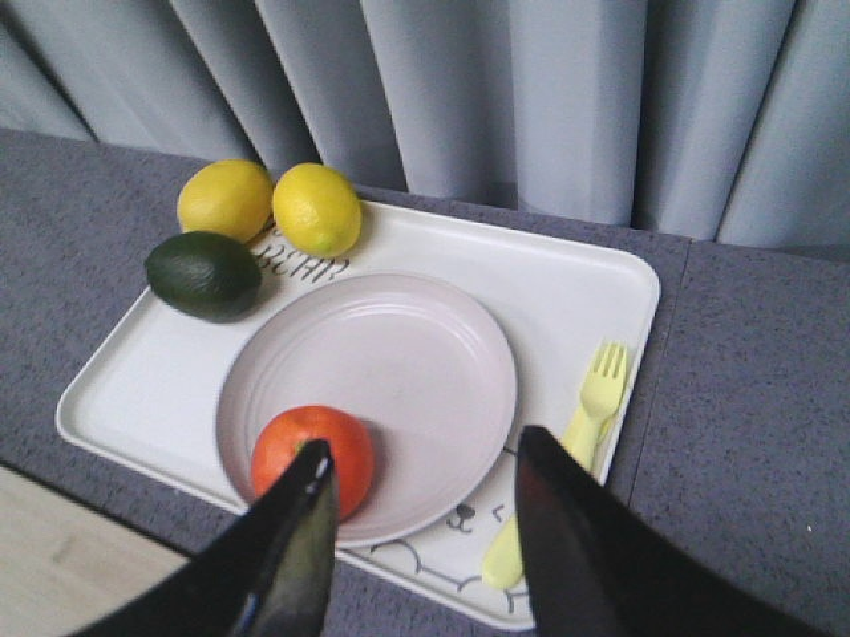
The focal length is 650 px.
How far past the fingertips, in the pointing direction, is the yellow plastic fork at pixel (603, 385)? Give it in millimeters. Leave out the unit. Answer: 264
Would the gripper have to move left or right to meet the yellow plastic fork at pixel (603, 385)? Answer: right
Is the white rectangular tray at pixel (140, 404) less than 230 mm away from the gripper tips or not? Answer: No.
